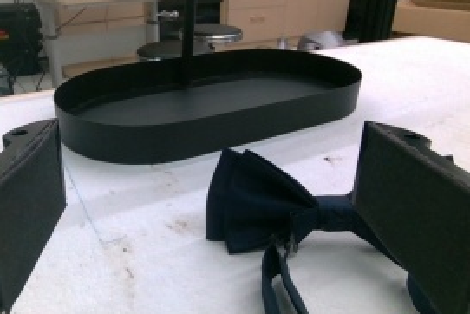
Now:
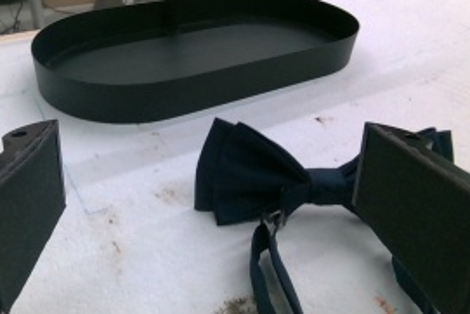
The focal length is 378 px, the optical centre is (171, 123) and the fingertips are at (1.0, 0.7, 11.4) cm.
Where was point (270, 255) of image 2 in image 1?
[282, 279]
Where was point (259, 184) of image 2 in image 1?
[268, 211]
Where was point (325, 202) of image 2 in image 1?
[334, 227]
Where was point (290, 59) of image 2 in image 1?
[296, 105]
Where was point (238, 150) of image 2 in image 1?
[247, 177]
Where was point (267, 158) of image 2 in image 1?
[276, 185]
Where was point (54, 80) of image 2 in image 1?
[73, 124]
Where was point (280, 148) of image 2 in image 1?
[287, 175]
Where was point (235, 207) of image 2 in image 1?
[245, 234]
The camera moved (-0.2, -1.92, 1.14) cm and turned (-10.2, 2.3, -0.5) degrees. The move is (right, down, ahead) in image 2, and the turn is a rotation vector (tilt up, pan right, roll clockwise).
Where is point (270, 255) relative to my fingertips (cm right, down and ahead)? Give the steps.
Match in image 1: (282, 279)
Lens distortion: small
With the camera's turn undone = (282, 279) rotated by (10.2, -2.3, 0.5) degrees = (259, 205)
Shift in y = 205 - 255 = -50 px
Pixels from centre = 205 - 123 = 82 px
Depth = (focal length * move down - pixels from centre * move ahead) / shift = (378 * (-1.92) - 82 * 1.14) / (-50) = (-725.76 - 93.48) / (-50) = -819.24 / (-50) = 16.4 cm
Right of the camera = (x - centre x) * depth / focal length = (270 - 171) * 16.4 / 378 = 4.3 cm
Down from the camera = (y - centre y) * depth / focal length = (255 - 123) * 16.4 / 378 = 5.7 cm
Offset = (right, down, depth) - fingertips = (4.3, 5.7, 16.4) - (1.0, 0.7, 11.4) = (3.3, 5.0, 5.0) cm
Between the fingers? no
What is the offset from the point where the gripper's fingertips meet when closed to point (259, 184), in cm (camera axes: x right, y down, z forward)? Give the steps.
Match in image 1: (268, 211)
Lens distortion: small
With the camera's turn undone = (268, 211) rotated by (10.2, -2.3, 0.5) degrees = (249, 142)
Shift in y = 142 - 184 = -42 px
Pixels from centre = 142 - 123 = 19 px
Depth = (focal length * move down - pixels from centre * move ahead) / shift = (378 * (-1.92) - 19 * 1.14) / (-42) = (-725.76 - 21.66) / (-42) = -747.42 / (-42) = 17.8 cm
Right of the camera = (x - centre x) * depth / focal length = (259 - 171) * 17.8 / 378 = 4.1 cm
Down from the camera = (y - centre y) * depth / focal length = (184 - 123) * 17.8 / 378 = 2.9 cm
Offset = (right, down, depth) - fingertips = (4.1, 2.9, 17.8) - (1.0, 0.7, 11.4) = (3.1, 2.2, 6.4) cm
Between the fingers? no
